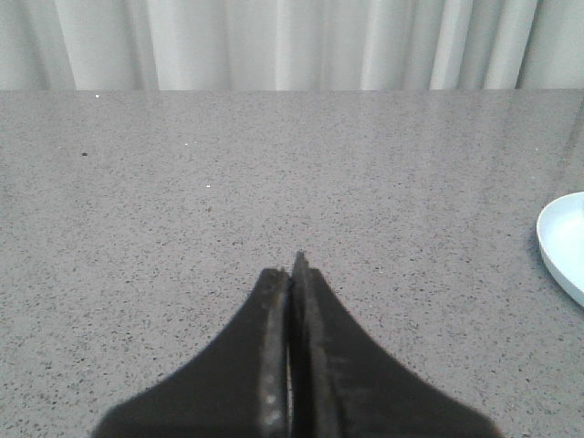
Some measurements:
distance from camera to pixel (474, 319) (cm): 31.2
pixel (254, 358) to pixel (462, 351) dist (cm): 25.6
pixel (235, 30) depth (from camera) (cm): 65.7
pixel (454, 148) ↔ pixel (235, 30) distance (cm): 35.6
